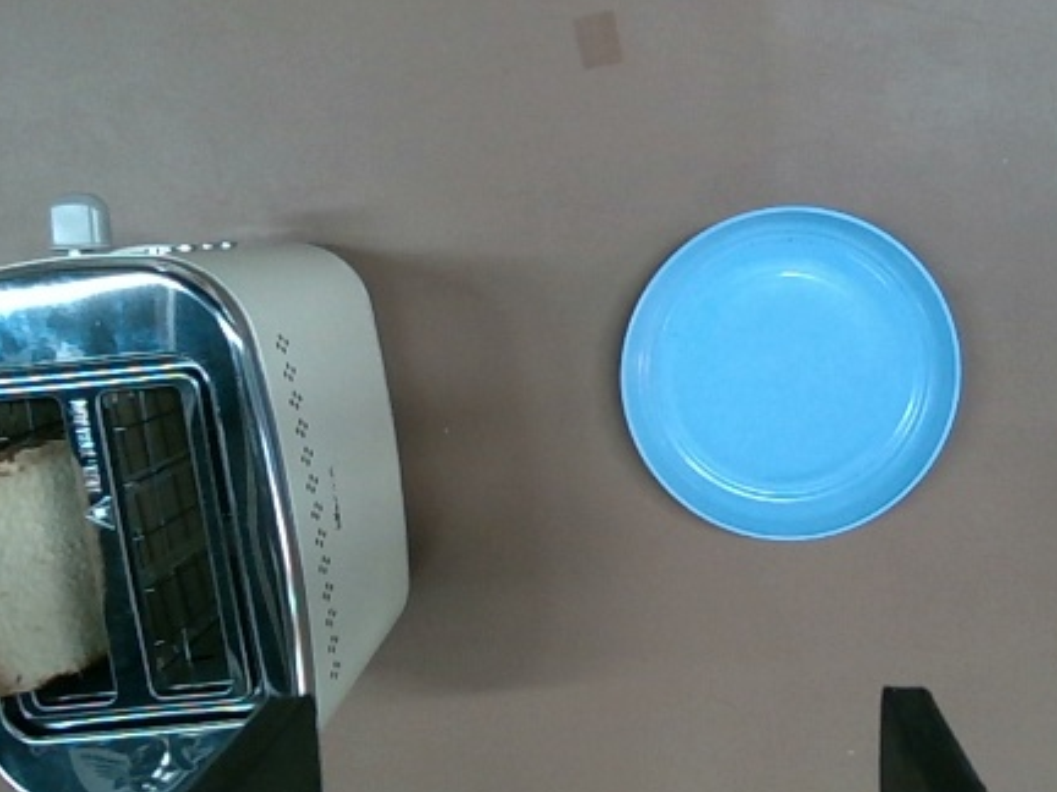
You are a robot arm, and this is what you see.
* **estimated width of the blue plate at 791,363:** 20.0 centimetres.
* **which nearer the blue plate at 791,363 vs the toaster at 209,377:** The toaster.
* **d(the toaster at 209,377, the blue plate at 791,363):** 32.0 centimetres.
